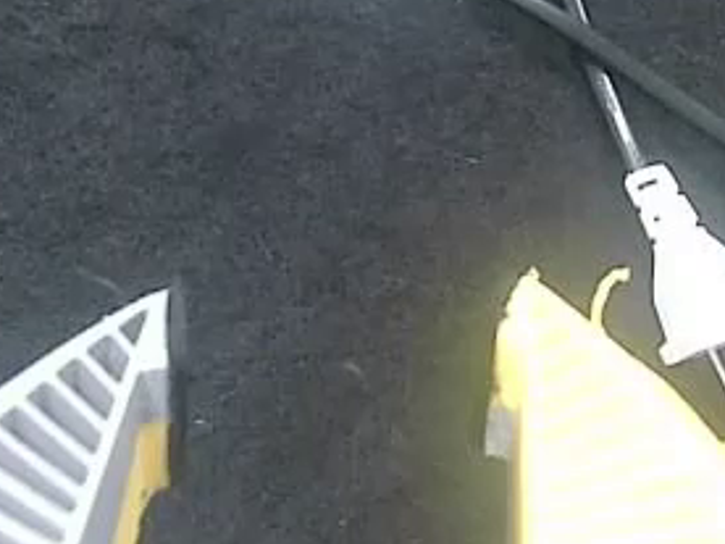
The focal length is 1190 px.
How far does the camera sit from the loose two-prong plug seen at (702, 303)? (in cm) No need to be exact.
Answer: It's roughly 25cm from the lens.
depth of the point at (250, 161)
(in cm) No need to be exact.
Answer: Approximately 23cm.
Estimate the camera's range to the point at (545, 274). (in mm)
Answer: 240mm, roughly.
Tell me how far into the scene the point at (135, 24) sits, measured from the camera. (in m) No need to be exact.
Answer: About 0.23m.
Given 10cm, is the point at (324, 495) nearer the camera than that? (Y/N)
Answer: N
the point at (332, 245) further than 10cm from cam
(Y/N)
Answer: Y
